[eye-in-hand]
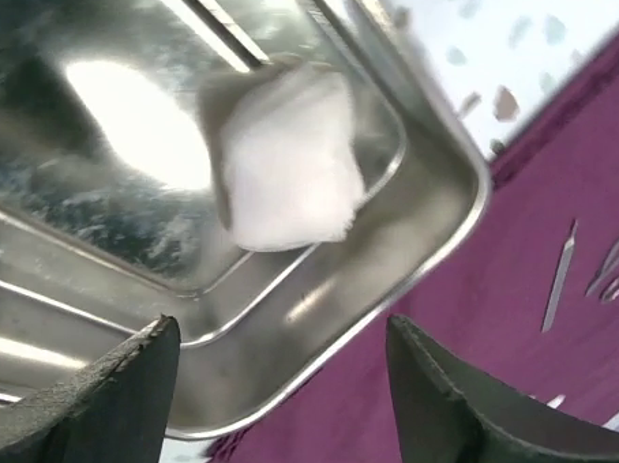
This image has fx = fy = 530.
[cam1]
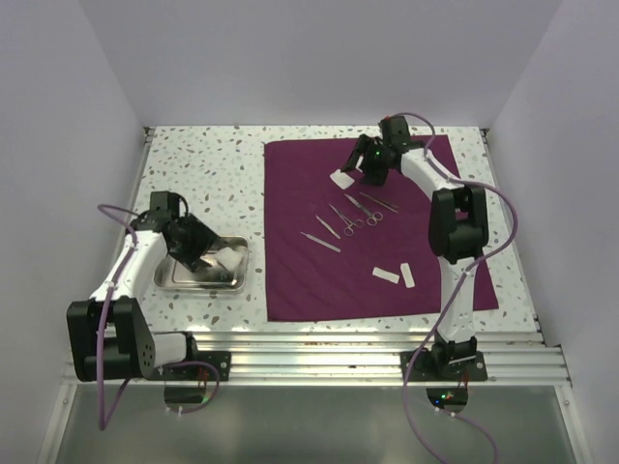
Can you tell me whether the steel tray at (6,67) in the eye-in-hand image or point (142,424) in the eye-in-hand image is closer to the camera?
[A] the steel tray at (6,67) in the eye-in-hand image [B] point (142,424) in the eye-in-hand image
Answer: B
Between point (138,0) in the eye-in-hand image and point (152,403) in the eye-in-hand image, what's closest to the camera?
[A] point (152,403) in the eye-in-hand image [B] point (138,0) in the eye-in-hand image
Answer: A
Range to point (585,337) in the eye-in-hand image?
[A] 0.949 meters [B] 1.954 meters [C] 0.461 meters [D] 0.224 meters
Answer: C
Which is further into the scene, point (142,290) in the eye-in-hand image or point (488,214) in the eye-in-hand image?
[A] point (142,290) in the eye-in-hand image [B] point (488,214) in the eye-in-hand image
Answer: B
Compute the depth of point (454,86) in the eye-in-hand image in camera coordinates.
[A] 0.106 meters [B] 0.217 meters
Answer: B
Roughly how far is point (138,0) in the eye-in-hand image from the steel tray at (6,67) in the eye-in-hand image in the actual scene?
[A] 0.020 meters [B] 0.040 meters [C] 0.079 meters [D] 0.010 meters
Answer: B
